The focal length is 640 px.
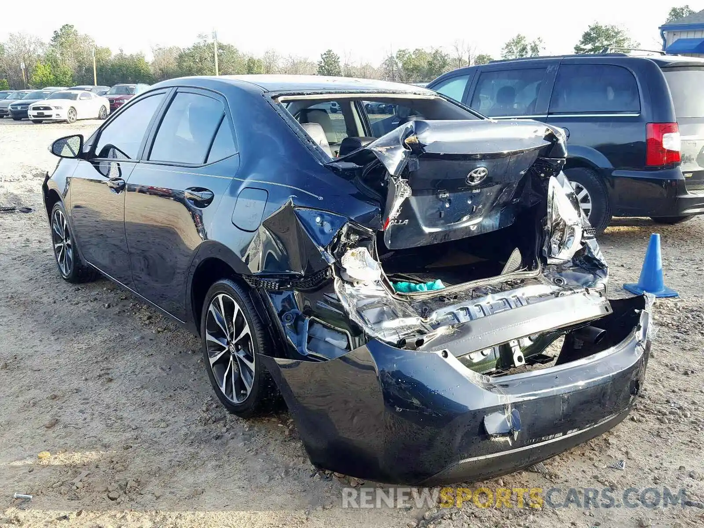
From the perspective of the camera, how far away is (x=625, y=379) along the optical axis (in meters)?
2.71

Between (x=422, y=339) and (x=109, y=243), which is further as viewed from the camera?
(x=109, y=243)

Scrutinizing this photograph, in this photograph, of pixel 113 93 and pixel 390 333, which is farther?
pixel 113 93

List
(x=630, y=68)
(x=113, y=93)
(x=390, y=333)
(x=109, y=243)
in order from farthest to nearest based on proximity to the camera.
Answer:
(x=113, y=93) → (x=630, y=68) → (x=109, y=243) → (x=390, y=333)

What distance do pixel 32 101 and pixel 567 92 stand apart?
93.0 ft

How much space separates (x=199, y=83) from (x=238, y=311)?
1.45 meters

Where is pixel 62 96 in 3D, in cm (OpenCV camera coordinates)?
(-1267, -734, 2808)

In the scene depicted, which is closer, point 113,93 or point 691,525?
point 691,525

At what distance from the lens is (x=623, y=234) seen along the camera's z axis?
284 inches

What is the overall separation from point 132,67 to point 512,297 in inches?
2191

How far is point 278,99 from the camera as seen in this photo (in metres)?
3.29

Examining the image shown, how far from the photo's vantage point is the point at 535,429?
246 cm

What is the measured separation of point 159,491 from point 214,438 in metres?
0.46

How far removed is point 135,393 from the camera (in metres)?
3.70

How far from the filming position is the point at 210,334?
3.47 m

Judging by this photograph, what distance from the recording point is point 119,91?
32.8 meters

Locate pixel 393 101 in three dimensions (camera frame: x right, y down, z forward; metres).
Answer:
(0.25, -0.98, 3.86)

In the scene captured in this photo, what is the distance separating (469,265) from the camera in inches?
136

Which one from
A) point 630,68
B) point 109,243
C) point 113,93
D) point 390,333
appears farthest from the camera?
point 113,93

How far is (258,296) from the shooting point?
2982mm

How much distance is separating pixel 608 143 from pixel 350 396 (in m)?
5.10

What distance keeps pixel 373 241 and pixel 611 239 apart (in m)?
5.12

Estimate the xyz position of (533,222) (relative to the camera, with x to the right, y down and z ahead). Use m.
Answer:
(0.94, -0.21, 3.33)
